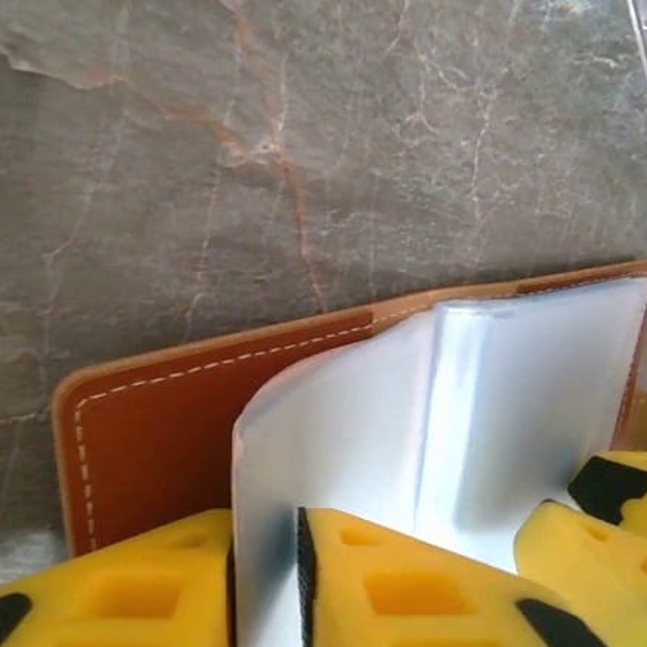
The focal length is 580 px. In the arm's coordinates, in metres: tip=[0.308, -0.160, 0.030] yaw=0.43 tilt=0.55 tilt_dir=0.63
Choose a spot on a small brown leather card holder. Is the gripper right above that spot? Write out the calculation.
Small brown leather card holder: at (155, 424)
Where the gripper would land: (269, 532)
Gap right in the picture ≈ -0.014 m
Gap up in the picture ≈ 0.020 m
Picture right, in the arm's axes = (cos(yaw), sin(yaw)) = (cos(0.43), sin(0.43)) = (0.909, 0.417)
Picture up, in the arm's axes = (-sin(yaw), cos(yaw)) = (-0.417, 0.909)
Move = gap right × picture right + gap up × picture up = -0.014 × (0.909, 0.417) + 0.020 × (-0.417, 0.909) = (-0.021, 0.012) m
New position = tip + move = (0.308, -0.160) + (-0.021, 0.012) = (0.287, -0.148) m
Distance to move = √((-0.021)² + 0.012²) = 0.024 m
Lined up (within 0.02 m)? 0.024 ≥ 0.02, so no
